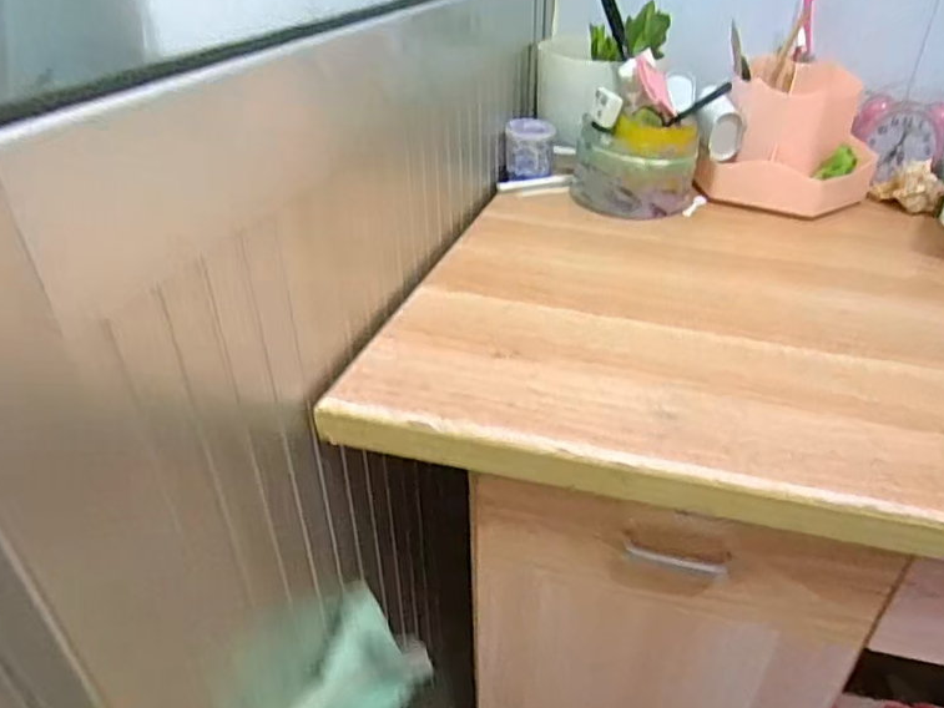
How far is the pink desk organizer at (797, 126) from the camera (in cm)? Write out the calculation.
Opposite edges: (697, 162), (876, 162)
Actual size ~ 17.8 cm
Size in pixels = 876 - 697 = 179 px
Focal length ~ 700 px
Depth = focal length * actual size / size in pixels = 700 * 17.8 / 179 = 69.6 cm
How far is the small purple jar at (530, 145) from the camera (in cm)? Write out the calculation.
Opposite edges: (528, 117), (528, 179)
Actual size ~ 6.4 cm
Size in pixels = 179 - 117 = 62 px
Depth = focal length * actual size / size in pixels = 700 * 6.4 / 62 = 72.3 cm
